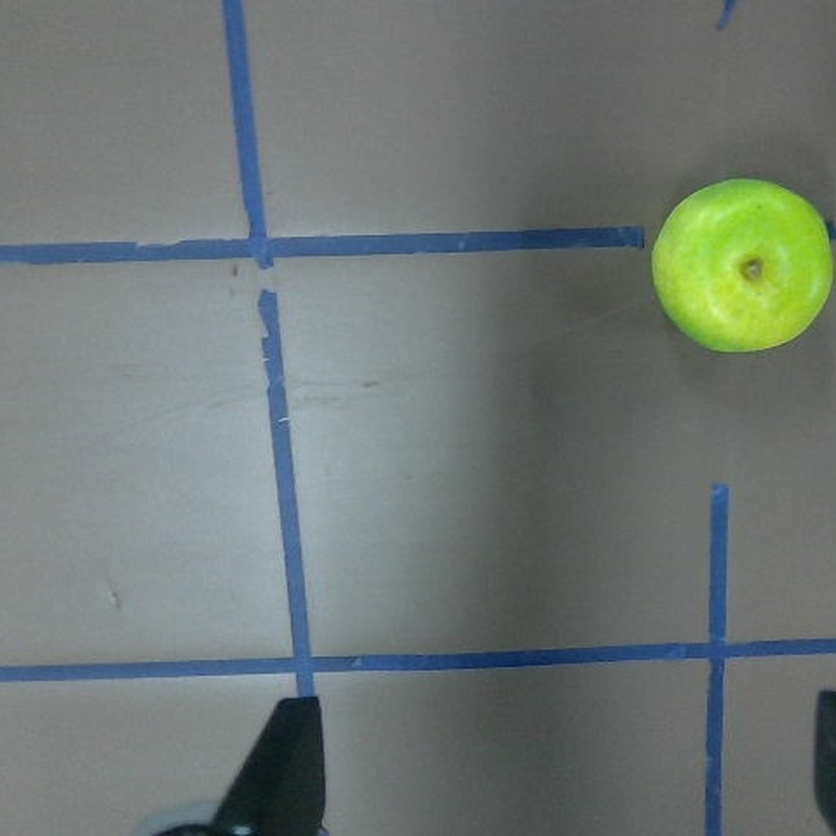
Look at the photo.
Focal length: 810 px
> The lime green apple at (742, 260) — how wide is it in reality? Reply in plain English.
I'd put it at 8 cm.
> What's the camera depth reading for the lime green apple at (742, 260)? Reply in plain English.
It's roughly 36 cm from the lens.
